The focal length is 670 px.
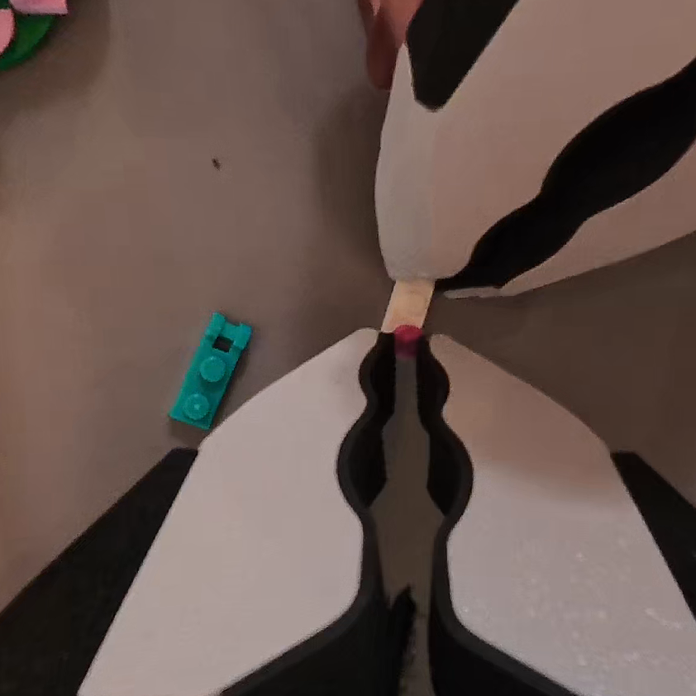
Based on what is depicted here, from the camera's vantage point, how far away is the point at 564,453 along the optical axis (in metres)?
0.092

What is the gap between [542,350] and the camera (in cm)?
16.1

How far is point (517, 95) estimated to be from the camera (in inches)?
3.40

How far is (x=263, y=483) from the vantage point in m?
0.090

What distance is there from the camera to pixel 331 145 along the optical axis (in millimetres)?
141

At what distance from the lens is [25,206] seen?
0.415ft
